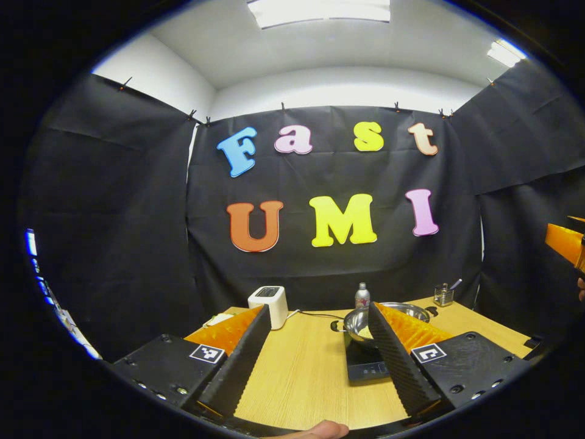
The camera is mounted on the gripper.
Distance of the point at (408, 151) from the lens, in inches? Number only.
38.5
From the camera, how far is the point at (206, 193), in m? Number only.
1.086
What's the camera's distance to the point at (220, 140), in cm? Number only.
114.8
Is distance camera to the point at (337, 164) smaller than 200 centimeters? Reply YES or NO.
YES.
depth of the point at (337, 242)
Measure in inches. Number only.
38.4
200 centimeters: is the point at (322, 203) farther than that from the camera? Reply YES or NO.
NO.
